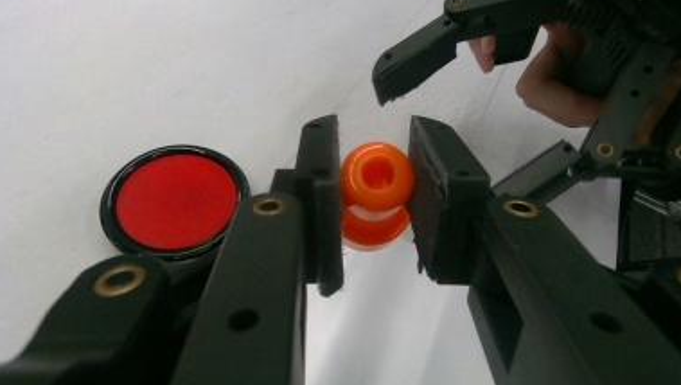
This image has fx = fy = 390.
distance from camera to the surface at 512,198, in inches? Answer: Approx. 3.1 inches
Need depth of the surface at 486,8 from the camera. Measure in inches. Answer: Approx. 5.9 inches
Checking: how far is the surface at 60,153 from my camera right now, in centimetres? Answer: Approx. 20.4 centimetres
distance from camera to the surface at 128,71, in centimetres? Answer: Approx. 24.8 centimetres
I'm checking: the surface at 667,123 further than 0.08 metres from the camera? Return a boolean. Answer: True
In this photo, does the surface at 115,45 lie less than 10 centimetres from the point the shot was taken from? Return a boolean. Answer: False
